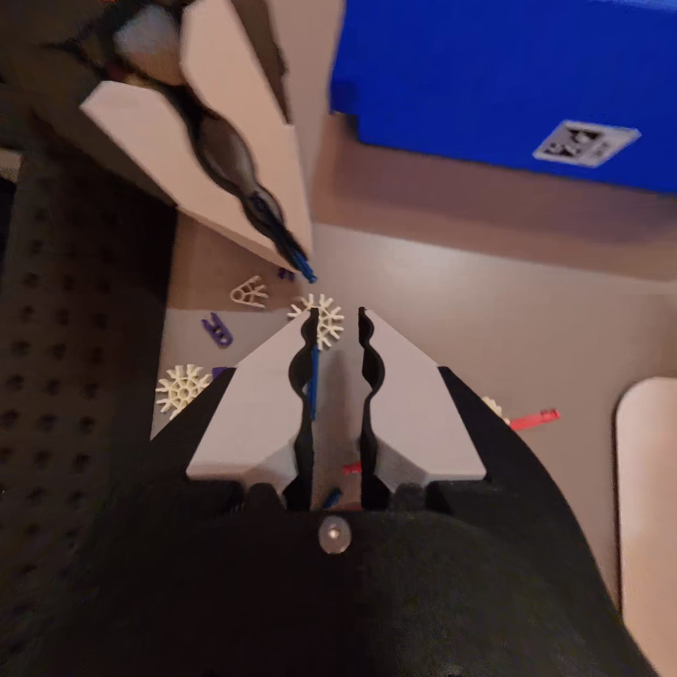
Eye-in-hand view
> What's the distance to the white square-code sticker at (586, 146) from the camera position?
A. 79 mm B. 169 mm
B. 169 mm
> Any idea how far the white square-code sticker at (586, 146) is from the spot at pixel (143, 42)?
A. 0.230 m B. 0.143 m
A. 0.230 m
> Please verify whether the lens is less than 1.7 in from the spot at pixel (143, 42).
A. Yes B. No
B. No
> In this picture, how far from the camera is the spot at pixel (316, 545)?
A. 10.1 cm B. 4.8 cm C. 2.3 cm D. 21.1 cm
B. 4.8 cm
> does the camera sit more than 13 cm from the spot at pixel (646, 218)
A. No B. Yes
B. Yes
